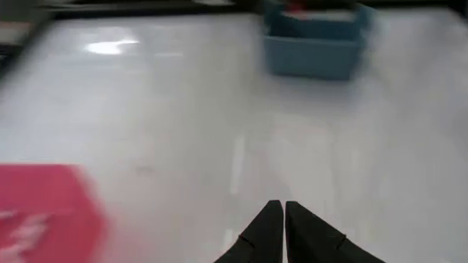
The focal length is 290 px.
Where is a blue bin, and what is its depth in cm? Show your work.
Position in the image: (315, 47)
Opposite edges: (264, 37), (365, 43)
Apparent span = √((365 - 264)² + (43 - 37)²) = 101 px
True span ≈ 12.1 cm
Distance = focal length × true span / apparent span = 290 × 12.1 / 101 = 34.7 cm
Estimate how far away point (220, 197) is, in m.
0.288
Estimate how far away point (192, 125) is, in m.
0.352
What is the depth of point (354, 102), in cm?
36.4
